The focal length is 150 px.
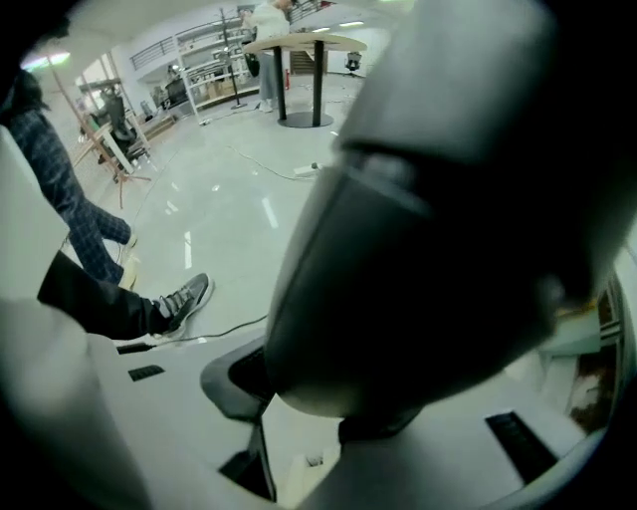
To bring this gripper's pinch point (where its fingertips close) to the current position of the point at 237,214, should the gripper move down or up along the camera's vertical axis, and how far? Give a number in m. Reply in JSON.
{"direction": "up", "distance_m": 0.235}

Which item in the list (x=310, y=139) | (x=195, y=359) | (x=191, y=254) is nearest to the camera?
(x=195, y=359)

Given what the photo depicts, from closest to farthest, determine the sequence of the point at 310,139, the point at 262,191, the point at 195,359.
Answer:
the point at 195,359 → the point at 262,191 → the point at 310,139

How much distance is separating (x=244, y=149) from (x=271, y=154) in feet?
0.909

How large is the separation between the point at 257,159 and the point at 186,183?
530 mm

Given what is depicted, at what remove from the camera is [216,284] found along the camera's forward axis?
1.644 ft

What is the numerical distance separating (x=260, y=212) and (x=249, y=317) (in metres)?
0.451

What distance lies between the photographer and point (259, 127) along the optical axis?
4.038 ft

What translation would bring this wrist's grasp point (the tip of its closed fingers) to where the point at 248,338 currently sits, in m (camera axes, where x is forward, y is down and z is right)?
(0.315, 0.218, -0.205)

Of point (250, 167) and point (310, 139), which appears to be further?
point (310, 139)

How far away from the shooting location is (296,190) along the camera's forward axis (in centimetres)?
73.3

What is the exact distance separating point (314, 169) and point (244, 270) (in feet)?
2.118

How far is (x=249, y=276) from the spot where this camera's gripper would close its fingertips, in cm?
47.3

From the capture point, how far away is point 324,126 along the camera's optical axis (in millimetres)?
1215

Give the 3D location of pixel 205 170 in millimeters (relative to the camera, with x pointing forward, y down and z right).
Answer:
(863, -590, -783)

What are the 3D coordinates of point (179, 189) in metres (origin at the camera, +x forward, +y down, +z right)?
(0.780, -0.433, -0.924)

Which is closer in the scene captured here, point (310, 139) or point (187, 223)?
point (187, 223)

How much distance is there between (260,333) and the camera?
16.96 inches

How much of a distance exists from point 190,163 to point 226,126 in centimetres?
87.9

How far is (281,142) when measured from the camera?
1015mm

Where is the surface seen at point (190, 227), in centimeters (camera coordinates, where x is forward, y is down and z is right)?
(62.5, -12.8, -62.1)

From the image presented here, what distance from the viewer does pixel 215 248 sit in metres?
0.571

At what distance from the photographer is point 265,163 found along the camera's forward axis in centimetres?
86.3

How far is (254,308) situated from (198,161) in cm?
128.8

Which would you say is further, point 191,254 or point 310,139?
point 310,139

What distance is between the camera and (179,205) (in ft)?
2.315
